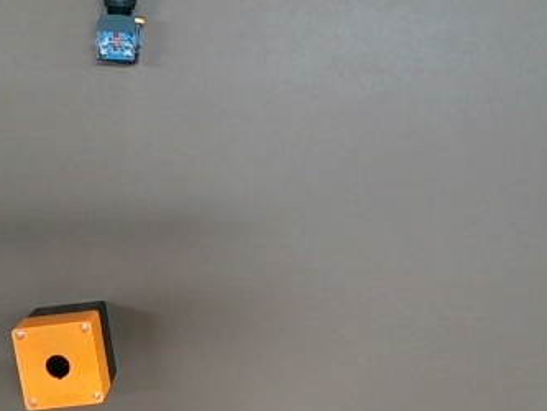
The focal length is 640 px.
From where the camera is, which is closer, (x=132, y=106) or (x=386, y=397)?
(x=132, y=106)

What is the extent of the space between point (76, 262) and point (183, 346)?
134 mm

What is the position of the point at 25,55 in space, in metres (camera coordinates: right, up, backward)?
(-0.230, 0.139, -0.577)

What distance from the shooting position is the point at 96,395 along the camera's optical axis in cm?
56.6

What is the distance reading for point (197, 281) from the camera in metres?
0.62

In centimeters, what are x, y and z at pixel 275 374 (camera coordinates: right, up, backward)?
(0.1, -16.9, -63.6)

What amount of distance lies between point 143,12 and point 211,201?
18.5 cm

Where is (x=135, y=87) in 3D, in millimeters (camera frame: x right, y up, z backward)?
(-129, 109, -587)

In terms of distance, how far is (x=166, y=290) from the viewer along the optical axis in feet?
2.03

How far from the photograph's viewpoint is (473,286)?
2.070 feet

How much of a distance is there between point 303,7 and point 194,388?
384 mm

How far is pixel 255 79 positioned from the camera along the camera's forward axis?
59.1cm

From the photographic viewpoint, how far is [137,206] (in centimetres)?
60.4

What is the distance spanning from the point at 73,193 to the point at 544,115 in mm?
452

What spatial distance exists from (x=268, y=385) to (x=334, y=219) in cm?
18.1

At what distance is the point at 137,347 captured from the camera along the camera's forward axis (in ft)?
2.05

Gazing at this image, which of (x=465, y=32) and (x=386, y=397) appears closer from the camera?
(x=465, y=32)

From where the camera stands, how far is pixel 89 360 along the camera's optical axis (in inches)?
22.12

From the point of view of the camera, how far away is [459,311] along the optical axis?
0.63 metres

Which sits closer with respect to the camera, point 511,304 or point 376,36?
point 376,36

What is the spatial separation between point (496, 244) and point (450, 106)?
142 mm
